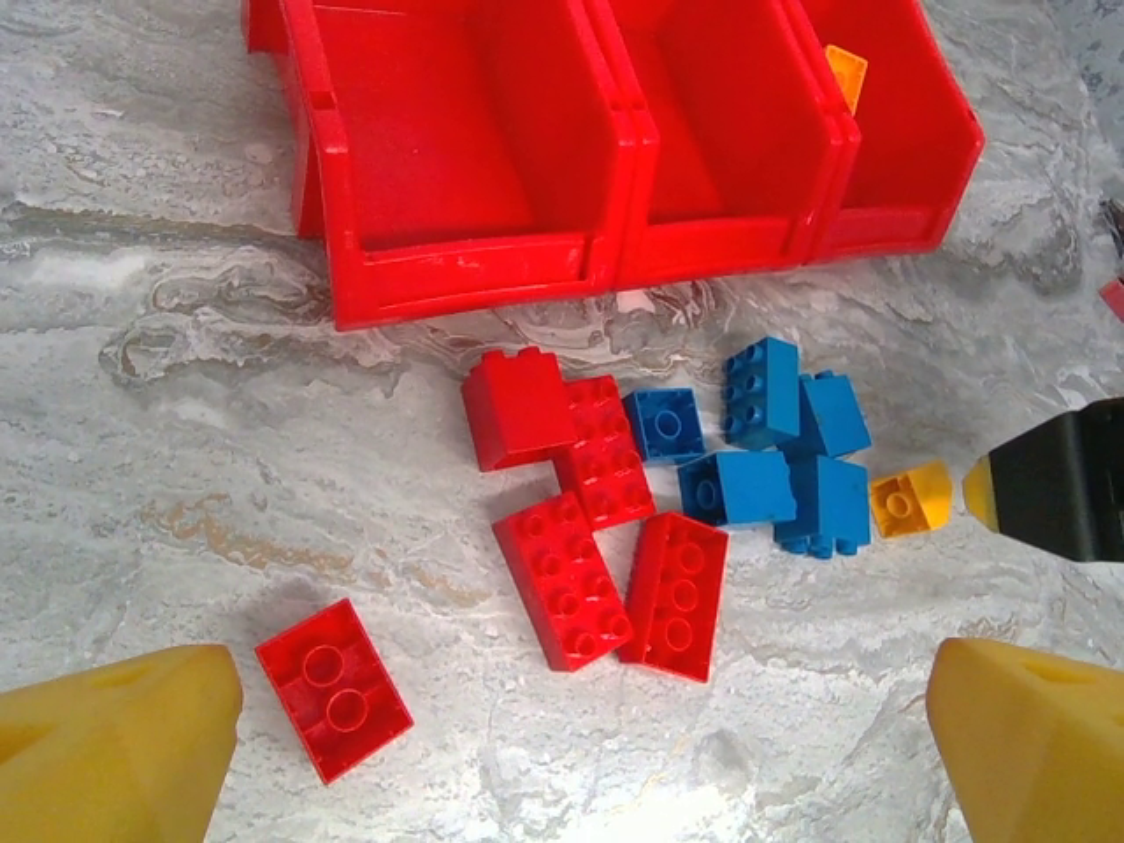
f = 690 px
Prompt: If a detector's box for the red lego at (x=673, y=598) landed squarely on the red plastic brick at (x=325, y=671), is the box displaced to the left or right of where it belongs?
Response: left

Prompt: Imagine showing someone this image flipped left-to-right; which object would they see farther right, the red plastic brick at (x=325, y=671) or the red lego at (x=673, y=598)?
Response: the red plastic brick

